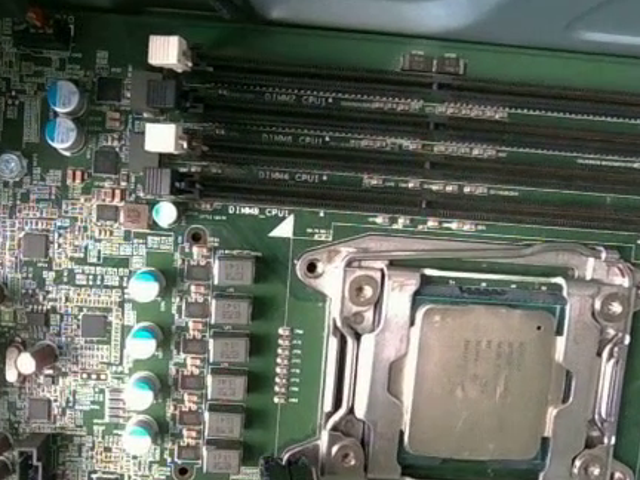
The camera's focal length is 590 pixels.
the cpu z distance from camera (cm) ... 16.2
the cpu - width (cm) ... 4.1
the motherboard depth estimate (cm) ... 16.3
